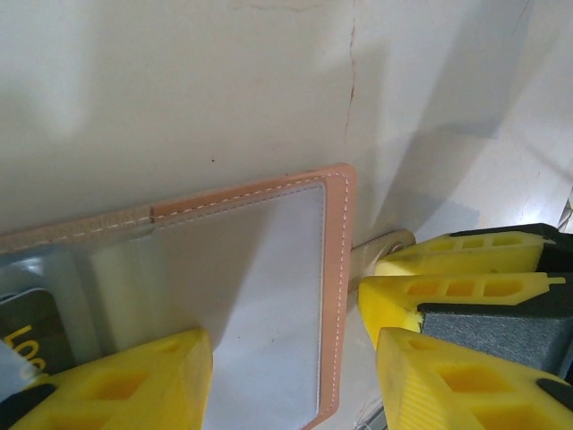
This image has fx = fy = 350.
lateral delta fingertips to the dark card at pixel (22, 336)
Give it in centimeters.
5.0 cm to the left
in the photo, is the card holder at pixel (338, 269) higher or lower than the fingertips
higher
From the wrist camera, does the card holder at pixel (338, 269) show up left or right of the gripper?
right
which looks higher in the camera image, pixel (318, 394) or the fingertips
the fingertips
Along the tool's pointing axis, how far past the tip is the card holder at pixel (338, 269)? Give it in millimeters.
36 mm
